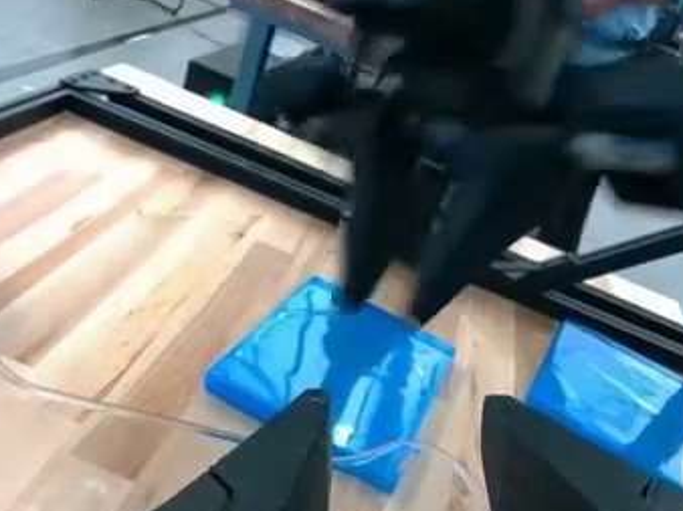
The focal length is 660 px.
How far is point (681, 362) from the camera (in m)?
0.670
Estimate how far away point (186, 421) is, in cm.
39.7
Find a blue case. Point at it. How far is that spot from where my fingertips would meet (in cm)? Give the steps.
Where the fingertips would meet: at (421, 428), depth ≈ 11.0 cm
Blue case: at (362, 356), depth ≈ 49.4 cm
Ahead = object depth - fingertip depth = 49.4 - 11.0 = 38.4 cm
Right of the fingertips ≈ -0.9 cm
Down from the fingertips ≈ 1.3 cm
Straight-line distance = √(ahead² + right² + down²) = √(38.4² + (-0.9)² + 1.3²) = 38.4 cm
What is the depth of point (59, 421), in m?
0.365
